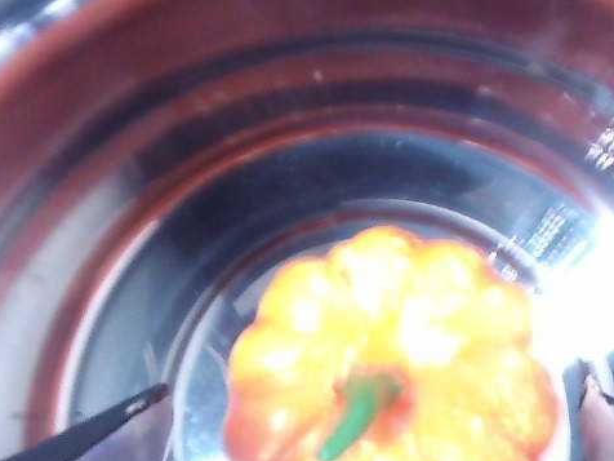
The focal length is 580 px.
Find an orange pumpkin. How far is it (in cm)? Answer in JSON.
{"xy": [391, 411], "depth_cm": 11.6}
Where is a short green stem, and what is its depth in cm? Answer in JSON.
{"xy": [369, 393], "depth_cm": 10.9}
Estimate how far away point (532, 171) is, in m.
0.19
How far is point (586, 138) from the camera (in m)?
0.17
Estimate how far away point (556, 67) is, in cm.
15.1
